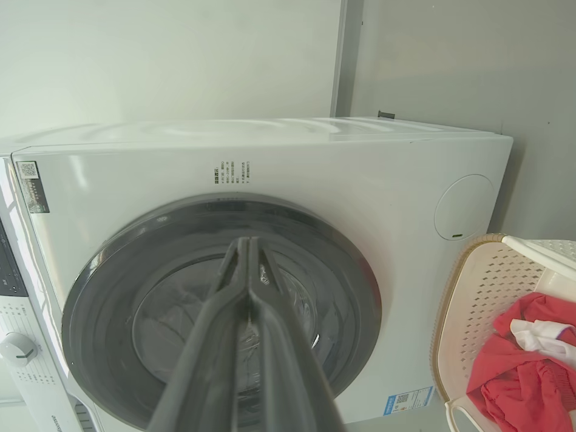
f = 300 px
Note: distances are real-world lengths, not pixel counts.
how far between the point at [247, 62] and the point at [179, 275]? 71.1 centimetres
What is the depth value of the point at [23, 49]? 74.6 centimetres
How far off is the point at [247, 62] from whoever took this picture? 89.6 centimetres
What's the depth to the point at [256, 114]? 94.7 centimetres
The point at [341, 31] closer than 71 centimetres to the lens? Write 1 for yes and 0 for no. 0
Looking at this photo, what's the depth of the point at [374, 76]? 91.3 centimetres
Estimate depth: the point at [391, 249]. 48.9 centimetres
